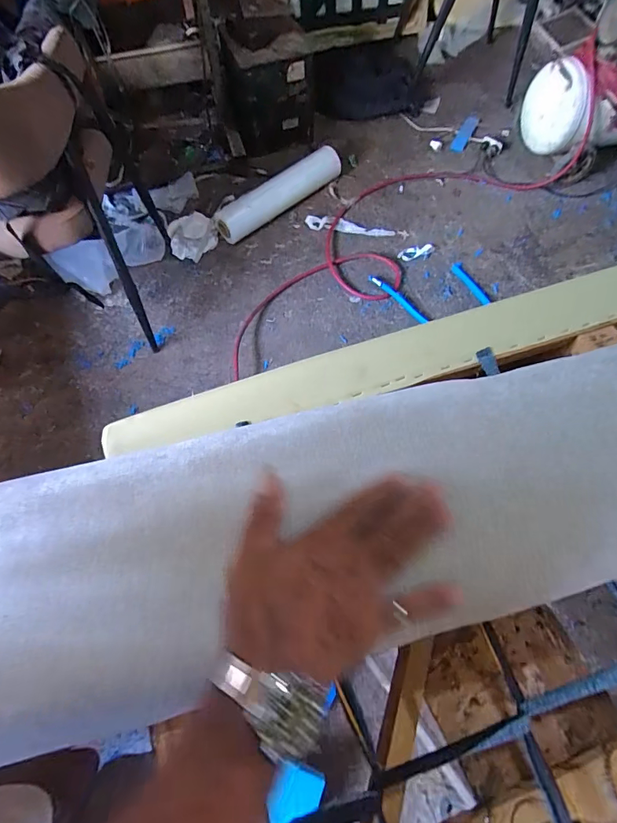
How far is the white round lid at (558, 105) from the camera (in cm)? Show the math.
Opposite edges: (557, 58), (557, 153)
Actual size ≈ 31.7 cm
Size in pixels = 153 - 58 = 95 px
Focal length ≈ 410 px
Distance from the camera = focal length × actual size / size in pixels = 410 × 31.7 / 95 = 136.8 cm
